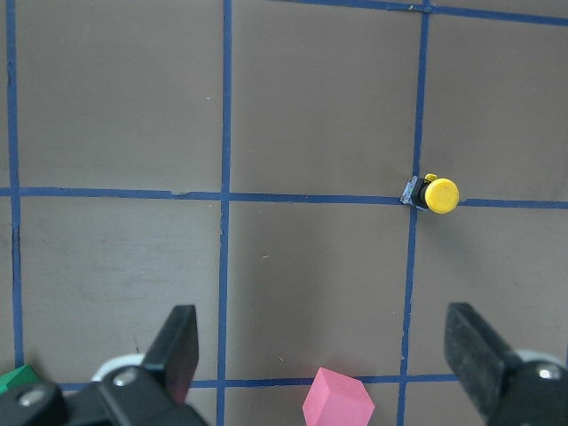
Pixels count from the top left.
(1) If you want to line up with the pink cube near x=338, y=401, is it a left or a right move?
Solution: Right.
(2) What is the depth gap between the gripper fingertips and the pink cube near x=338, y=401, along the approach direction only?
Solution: Close to 271 mm.
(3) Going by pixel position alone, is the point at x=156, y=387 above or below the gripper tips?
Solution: In the image, the point at x=156, y=387 is below the gripper tips.
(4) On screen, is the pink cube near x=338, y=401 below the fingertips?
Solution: Yes.
